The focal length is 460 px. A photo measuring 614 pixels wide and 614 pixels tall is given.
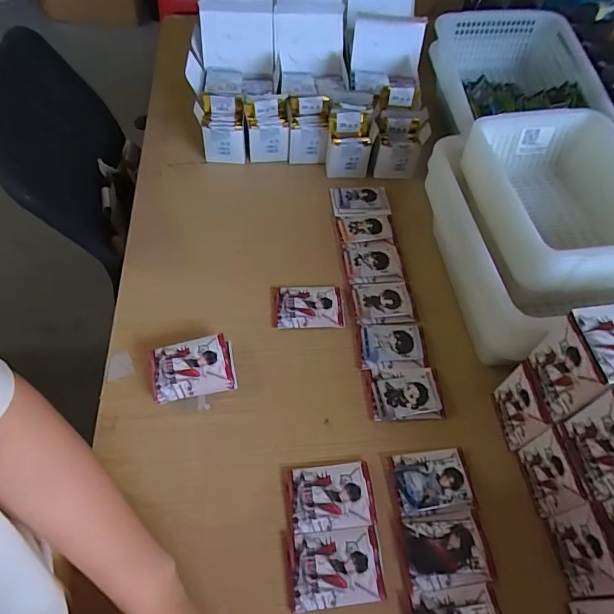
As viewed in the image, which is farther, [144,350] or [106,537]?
[144,350]

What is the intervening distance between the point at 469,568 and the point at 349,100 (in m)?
0.78

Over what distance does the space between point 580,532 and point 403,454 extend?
20.1cm

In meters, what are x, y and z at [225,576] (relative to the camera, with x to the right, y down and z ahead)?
(-0.090, 0.295, 0.500)

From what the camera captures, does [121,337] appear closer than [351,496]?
No

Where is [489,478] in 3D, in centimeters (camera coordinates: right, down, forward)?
(23.5, 22.0, 58.7)

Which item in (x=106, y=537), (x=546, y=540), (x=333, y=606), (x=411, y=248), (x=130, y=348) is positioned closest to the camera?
(x=106, y=537)

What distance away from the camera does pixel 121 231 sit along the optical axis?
0.93 m

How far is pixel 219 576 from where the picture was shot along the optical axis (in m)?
0.50

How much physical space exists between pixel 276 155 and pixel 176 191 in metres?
0.21

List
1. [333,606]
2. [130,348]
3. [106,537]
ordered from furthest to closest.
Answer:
[130,348] > [333,606] > [106,537]

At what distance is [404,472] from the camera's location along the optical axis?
1.836ft

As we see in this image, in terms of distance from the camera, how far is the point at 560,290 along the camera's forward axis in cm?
56.0

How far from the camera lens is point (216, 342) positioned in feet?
2.04

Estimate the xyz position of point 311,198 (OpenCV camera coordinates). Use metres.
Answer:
(0.009, -0.206, 0.865)

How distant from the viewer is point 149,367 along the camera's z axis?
628 millimetres

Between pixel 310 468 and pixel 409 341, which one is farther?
pixel 409 341

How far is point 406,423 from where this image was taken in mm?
610

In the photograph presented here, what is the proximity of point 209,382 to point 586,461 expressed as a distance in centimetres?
44.0

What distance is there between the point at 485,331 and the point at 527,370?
0.09 metres

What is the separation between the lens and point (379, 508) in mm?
546

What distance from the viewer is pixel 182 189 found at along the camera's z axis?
0.90 meters

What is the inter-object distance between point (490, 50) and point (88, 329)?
1446mm
